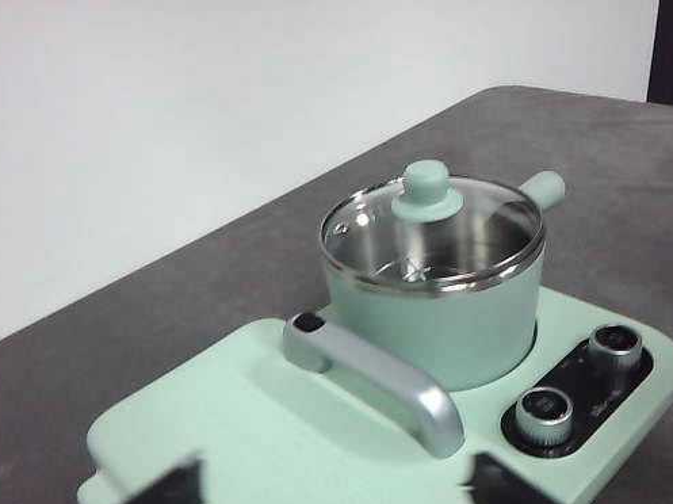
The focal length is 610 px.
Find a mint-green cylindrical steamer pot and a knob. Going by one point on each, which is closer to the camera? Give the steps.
Mint-green cylindrical steamer pot: at (432, 254), depth ≈ 44.5 cm
Knob: at (545, 407), depth ≈ 37.5 cm
Depths: 37.5 < 44.5
Closer to the camera: knob
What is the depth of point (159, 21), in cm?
66.4
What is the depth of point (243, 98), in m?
0.766
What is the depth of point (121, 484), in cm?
36.8
